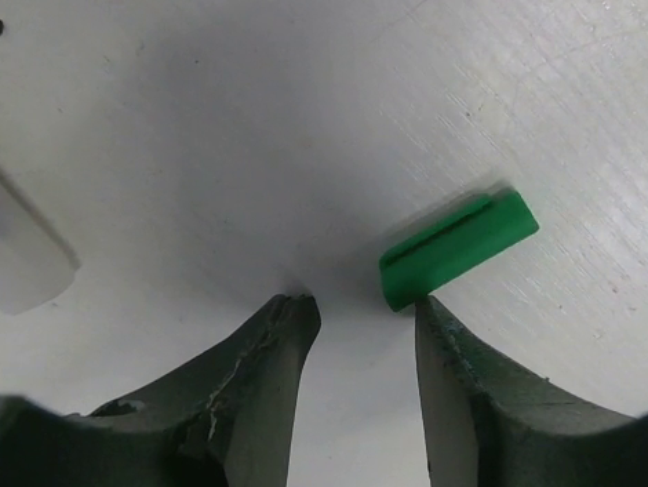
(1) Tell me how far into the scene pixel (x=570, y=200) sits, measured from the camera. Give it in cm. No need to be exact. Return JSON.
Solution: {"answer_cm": 13}
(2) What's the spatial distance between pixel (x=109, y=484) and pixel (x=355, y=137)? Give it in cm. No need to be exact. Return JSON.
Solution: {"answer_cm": 9}
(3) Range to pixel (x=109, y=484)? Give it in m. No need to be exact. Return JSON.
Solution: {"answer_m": 0.05}
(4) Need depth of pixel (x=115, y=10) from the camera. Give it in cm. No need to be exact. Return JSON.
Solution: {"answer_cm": 11}
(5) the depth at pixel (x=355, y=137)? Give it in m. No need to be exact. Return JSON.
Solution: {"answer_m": 0.12}
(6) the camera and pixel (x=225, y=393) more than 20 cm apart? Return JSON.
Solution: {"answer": false}
